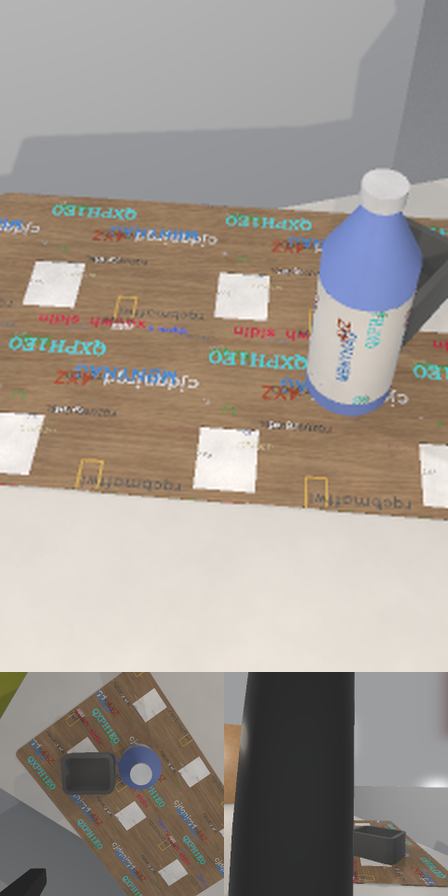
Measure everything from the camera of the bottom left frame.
from the fingertips, is the bottle under 4.3in away
A) Yes B) No
B)
